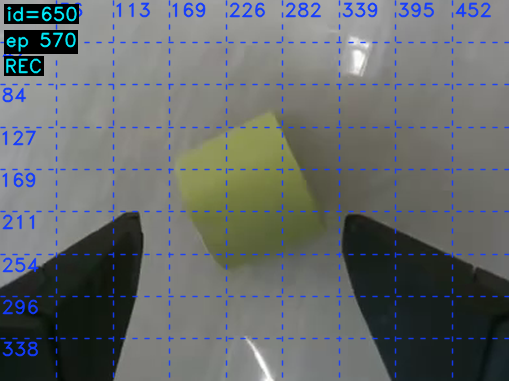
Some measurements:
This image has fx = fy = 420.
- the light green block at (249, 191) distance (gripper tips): 1.1 centimeters
